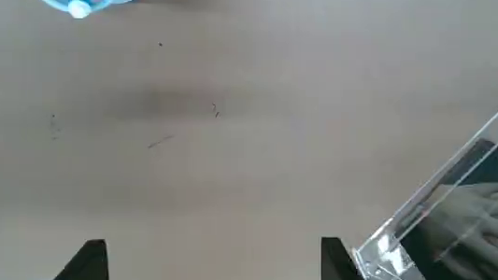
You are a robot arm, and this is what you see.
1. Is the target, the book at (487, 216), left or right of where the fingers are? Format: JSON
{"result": "right"}
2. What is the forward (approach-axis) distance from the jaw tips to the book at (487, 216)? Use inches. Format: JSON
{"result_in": 8.5}
